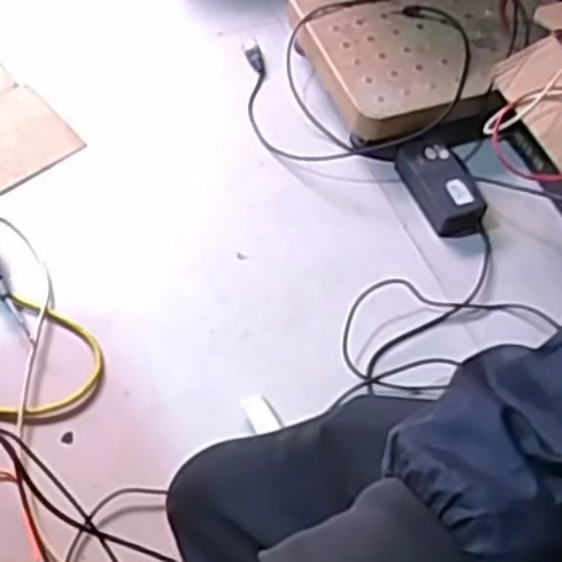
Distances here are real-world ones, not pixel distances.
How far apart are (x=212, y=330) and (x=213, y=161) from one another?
284 millimetres

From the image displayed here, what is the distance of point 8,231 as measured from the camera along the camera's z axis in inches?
43.09

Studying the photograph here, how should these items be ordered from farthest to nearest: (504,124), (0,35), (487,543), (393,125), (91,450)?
(0,35) > (393,125) > (504,124) > (91,450) > (487,543)

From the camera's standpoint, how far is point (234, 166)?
1.21 meters

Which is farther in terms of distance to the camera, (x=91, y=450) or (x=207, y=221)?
(x=207, y=221)

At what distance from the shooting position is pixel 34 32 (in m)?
1.33

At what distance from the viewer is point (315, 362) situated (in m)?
1.05

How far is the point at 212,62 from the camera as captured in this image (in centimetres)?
133.0

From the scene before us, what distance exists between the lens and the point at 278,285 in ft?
3.69

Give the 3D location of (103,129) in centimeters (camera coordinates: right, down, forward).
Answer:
(-27.5, -23.6, 123.5)

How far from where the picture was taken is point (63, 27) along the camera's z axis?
4.395 ft

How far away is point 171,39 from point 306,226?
1.391 feet

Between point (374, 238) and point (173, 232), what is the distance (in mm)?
285

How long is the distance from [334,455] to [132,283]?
0.53 m

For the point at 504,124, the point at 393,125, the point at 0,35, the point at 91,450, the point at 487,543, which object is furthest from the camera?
the point at 0,35

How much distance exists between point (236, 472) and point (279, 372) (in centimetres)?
36.4

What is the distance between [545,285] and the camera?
3.718 feet

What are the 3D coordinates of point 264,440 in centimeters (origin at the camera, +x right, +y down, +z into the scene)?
(-1.5, 13.8, 71.4)

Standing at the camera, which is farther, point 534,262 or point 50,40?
point 50,40

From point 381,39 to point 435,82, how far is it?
0.11 meters

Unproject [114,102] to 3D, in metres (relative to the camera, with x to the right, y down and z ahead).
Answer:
(-0.264, -0.283, 1.260)

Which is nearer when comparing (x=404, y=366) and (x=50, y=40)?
(x=404, y=366)

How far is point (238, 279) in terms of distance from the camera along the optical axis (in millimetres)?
1115
